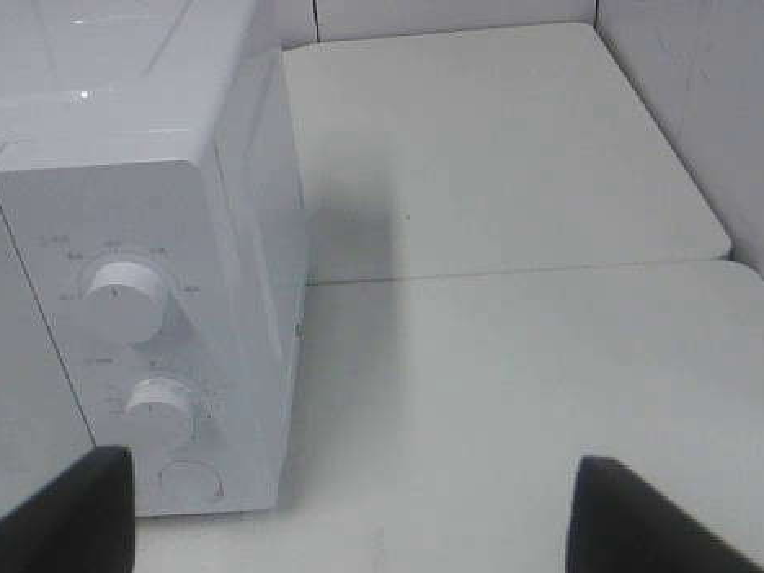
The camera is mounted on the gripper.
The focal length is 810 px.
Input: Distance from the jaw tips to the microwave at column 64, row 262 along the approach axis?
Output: 25.9 cm
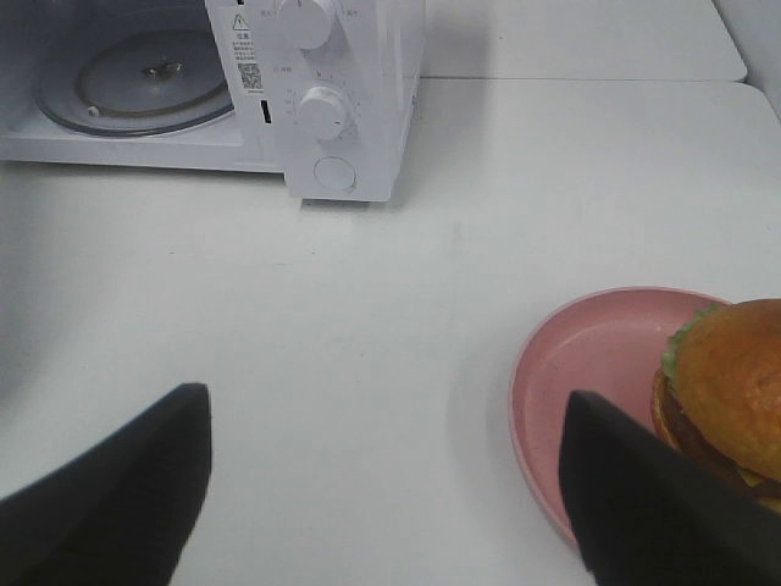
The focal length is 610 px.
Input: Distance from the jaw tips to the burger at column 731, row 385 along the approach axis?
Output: 15.3 cm
